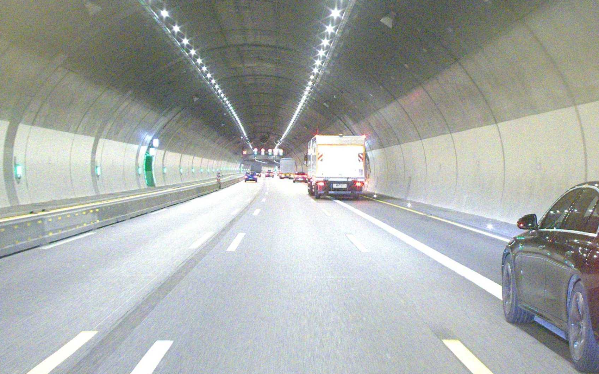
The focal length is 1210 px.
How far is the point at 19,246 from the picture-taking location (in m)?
20.7

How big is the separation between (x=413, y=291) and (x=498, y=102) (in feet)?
74.9

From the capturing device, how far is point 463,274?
58.1 feet

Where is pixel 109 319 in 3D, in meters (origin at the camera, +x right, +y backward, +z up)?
(-1.90, -12.08, -1.32)

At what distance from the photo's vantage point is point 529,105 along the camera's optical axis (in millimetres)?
32723

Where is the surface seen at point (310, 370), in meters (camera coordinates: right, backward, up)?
(0.08, -9.30, -1.40)

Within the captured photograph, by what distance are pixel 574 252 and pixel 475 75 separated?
2867 centimetres

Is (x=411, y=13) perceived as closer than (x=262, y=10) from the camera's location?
Yes

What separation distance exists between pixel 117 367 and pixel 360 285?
6912 mm

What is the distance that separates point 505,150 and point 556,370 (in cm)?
2952

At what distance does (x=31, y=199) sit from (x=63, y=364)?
1446 inches

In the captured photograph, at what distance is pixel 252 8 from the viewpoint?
49582 millimetres

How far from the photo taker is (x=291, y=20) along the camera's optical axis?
52924 millimetres

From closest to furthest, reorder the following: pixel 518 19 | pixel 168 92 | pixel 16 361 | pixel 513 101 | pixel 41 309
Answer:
pixel 16 361 → pixel 41 309 → pixel 518 19 → pixel 513 101 → pixel 168 92

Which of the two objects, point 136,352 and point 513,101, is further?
point 513,101

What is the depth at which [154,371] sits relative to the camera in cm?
909

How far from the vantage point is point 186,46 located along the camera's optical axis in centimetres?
5890

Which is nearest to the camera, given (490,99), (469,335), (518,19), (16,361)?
(16,361)

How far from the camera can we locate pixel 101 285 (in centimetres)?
1571

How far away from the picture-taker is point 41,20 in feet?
120

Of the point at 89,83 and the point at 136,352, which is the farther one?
the point at 89,83

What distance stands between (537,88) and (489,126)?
374 inches

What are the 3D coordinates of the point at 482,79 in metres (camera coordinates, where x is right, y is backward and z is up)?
(5.66, -37.26, 3.31)
